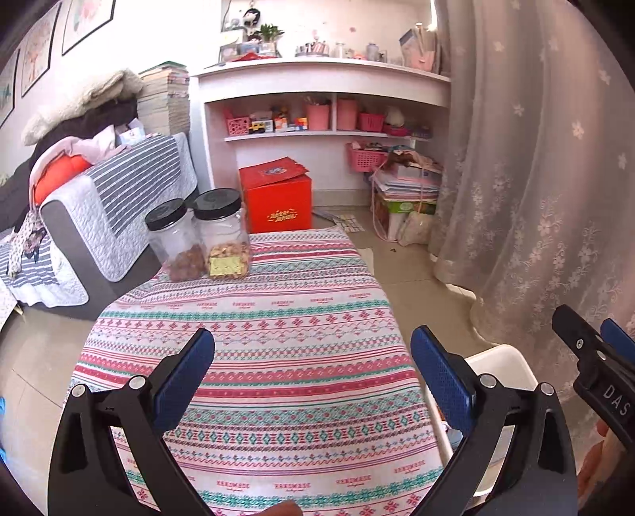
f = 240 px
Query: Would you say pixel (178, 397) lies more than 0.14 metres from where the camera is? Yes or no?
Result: No.
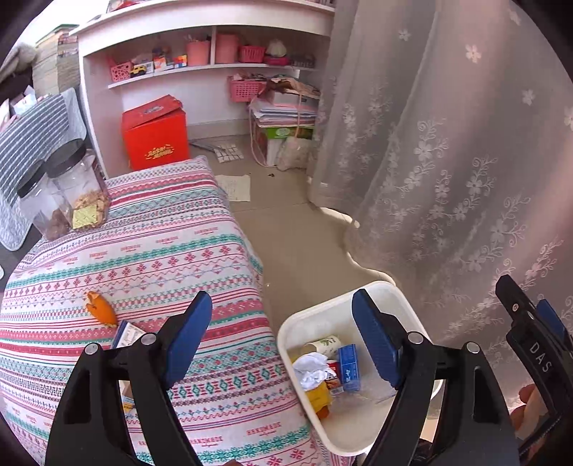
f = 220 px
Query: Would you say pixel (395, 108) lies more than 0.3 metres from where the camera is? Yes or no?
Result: Yes.
